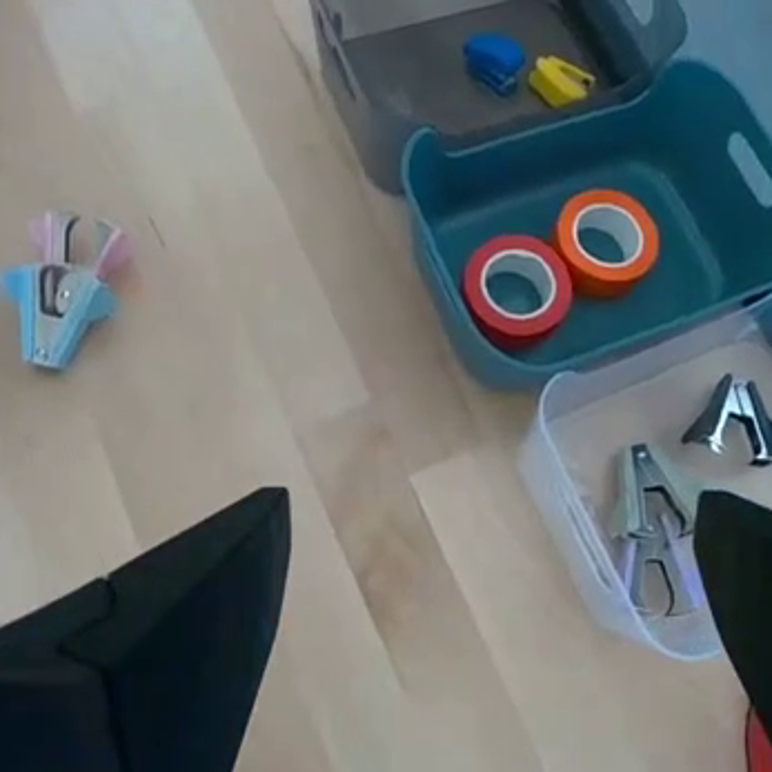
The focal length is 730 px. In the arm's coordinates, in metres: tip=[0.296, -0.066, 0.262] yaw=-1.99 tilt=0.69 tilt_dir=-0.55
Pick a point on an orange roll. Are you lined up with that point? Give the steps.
Orange roll: at (606, 234)
Spot straight below the gripper: (395, 607)
Gap right in the picture ≈ 0.125 m
Gap up in the picture ≈ 0.219 m
Picture right, in the arm's axes = (cos(yaw), sin(yaw)) = (cos(-1.99), sin(-1.99)) = (-0.407, -0.913)
Picture up, in the arm's axes = (-sin(yaw), cos(yaw)) = (0.913, -0.407)
Move = gap right × picture right + gap up × picture up = 0.125 × (-0.407, -0.913) + 0.219 × (0.913, -0.407) = (0.149, -0.203) m
Goal = tip + move = (0.296, -0.066) + (0.149, -0.203) = (0.445, -0.269) m
Length of the move = √(0.149² + (-0.203)²) = 0.252 m
Lined up (within 0.02 m)? 0.252 ≥ 0.02, so no
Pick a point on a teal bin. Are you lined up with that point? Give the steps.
Teal bin: at (770, 212)
Spot straight below the gripper: (395, 607)
Gap right in the picture ≈ 0.205 m
Gap up in the picture ≈ 0.212 m
Picture right, in the arm's axes = (cos(yaw), sin(yaw)) = (cos(-1.99), sin(-1.99)) = (-0.407, -0.913)
Picture up, in the arm's axes = (-sin(yaw), cos(yaw)) = (0.913, -0.407)
Move = gap right × picture right + gap up × picture up = 0.205 × (-0.407, -0.913) + 0.212 × (0.913, -0.407) = (0.110, -0.273) m
Goal = tip + move = (0.296, -0.066) + (0.110, -0.273) = (0.406, -0.339) m
Length of the move = √(0.110² + (-0.273)²) = 0.294 m
Lined up (within 0.02 m)? 0.294 ≥ 0.02, so no
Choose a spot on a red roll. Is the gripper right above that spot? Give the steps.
Red roll: at (517, 283)
Spot straight below the gripper: (395, 607)
Gap right in the picture ≈ 0.069 m
Gap up in the picture ≈ 0.185 m
Picture right, in the arm's axes = (cos(yaw), sin(yaw)) = (cos(-1.99), sin(-1.99)) = (-0.407, -0.913)
Picture up, in the arm's axes = (-sin(yaw), cos(yaw)) = (0.913, -0.407)
Move = gap right × picture right + gap up × picture up = 0.069 × (-0.407, -0.913) + 0.185 × (0.913, -0.407) = (0.141, -0.138) m
Goal = tip + move = (0.296, -0.066) + (0.141, -0.138) = (0.437, -0.204) m
Length of the move = √(0.141² + (-0.138)²) = 0.197 m
Lined up (within 0.02 m)? 0.197 ≥ 0.02, so no
